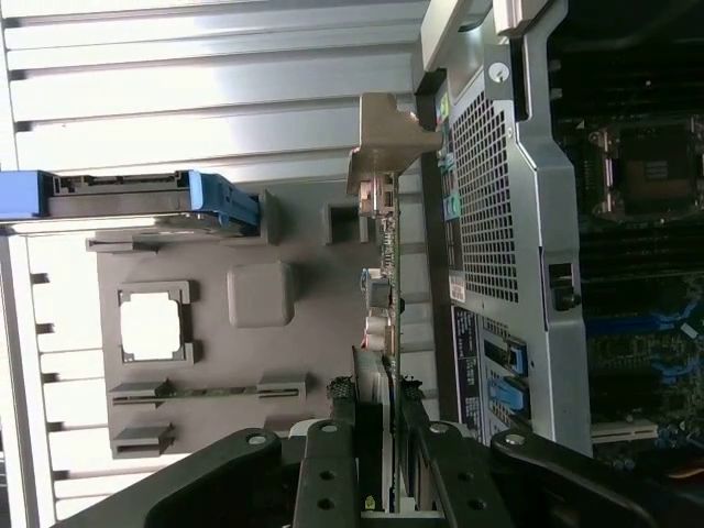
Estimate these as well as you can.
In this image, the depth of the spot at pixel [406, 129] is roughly 12.5 cm.
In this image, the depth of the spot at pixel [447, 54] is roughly 26.6 cm.
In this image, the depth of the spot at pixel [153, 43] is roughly 33.8 cm.
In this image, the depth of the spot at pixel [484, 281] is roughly 25.6 cm.
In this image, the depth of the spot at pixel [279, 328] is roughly 34.1 cm.
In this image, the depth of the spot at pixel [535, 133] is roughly 19.2 cm.
